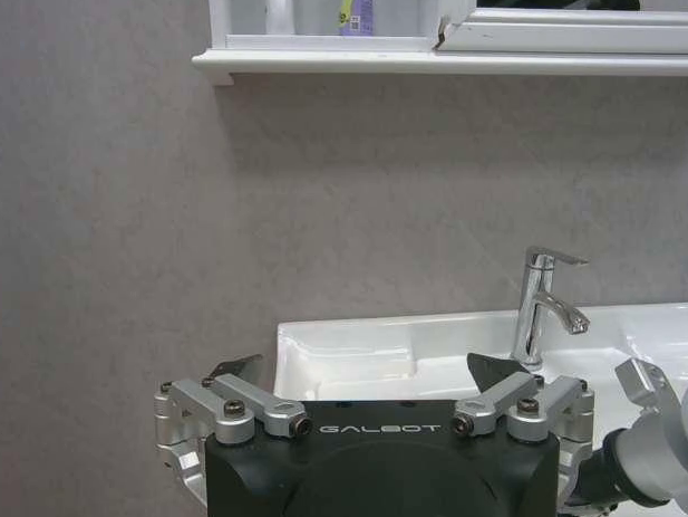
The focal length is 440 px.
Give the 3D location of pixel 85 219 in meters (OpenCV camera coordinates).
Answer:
(-0.384, -0.058, 0.649)

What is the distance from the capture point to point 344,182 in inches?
26.53

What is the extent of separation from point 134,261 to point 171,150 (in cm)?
17.9

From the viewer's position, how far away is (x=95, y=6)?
59.2 cm

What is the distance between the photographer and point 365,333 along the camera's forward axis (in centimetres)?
69.9

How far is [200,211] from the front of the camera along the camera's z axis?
66.2cm

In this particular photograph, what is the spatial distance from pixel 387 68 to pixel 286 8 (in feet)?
0.489

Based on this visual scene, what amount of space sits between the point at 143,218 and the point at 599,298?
30.24 inches

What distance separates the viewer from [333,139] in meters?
0.658

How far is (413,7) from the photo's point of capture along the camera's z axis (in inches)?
25.06

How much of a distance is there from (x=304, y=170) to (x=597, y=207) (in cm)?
48.7

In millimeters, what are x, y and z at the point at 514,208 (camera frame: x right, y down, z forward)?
(277, -81, 713)

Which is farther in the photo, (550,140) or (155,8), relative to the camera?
(550,140)

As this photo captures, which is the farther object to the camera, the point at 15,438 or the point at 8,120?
the point at 15,438

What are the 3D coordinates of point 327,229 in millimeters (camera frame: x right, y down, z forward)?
(-26, -45, 687)

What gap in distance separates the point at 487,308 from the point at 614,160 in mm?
317

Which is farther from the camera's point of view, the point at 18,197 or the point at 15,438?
the point at 15,438

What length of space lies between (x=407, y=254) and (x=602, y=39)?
0.385 meters

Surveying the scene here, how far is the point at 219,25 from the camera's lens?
525mm

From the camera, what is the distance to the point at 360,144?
66.4cm

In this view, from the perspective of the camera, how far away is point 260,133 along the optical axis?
2.121 ft
